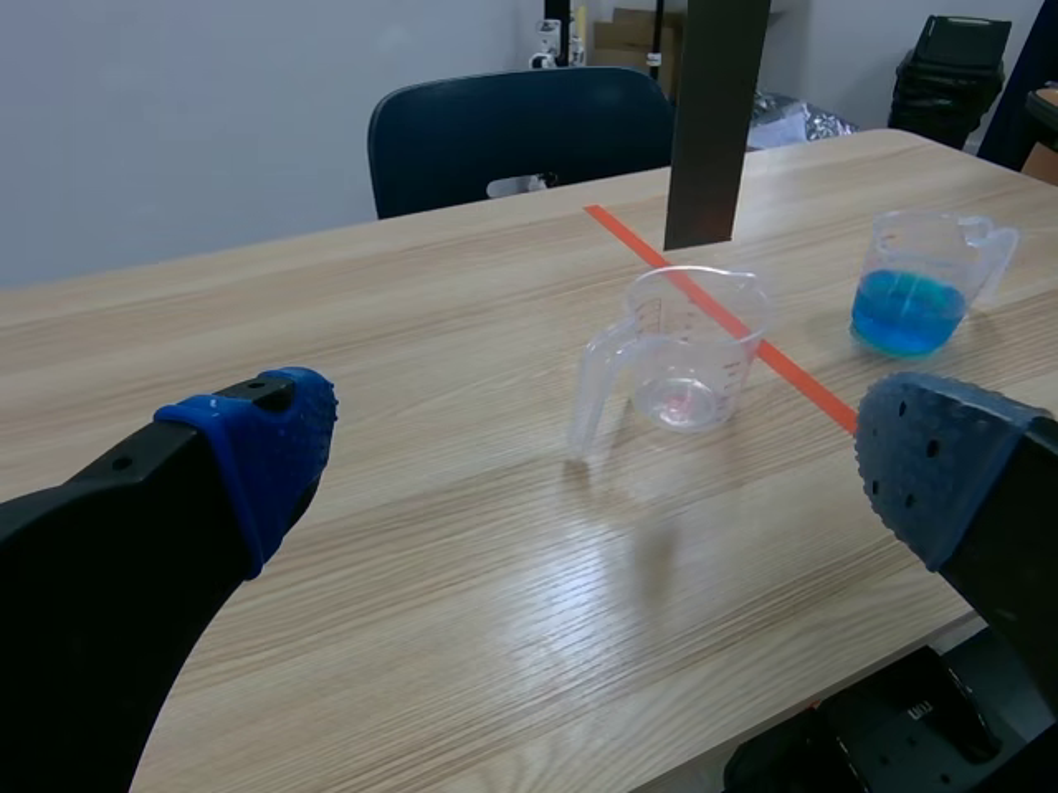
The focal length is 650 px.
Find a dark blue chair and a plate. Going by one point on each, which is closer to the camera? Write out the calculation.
Dark blue chair: at (514, 139), depth ≈ 82.4 cm
Plate: at (711, 116), depth ≈ 32.6 cm
Depths: 32.6 < 82.4
Answer: plate
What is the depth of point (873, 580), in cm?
35.2
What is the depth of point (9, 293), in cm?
57.1
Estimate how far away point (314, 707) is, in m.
0.296
